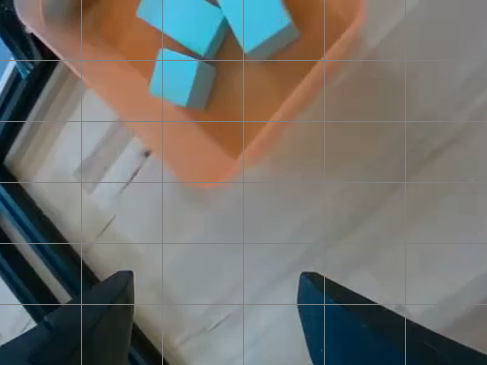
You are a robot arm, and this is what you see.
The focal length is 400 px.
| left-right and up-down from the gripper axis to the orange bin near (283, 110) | right by 0.04 metres, up by 0.04 metres |
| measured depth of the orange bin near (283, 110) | 0.19 metres |
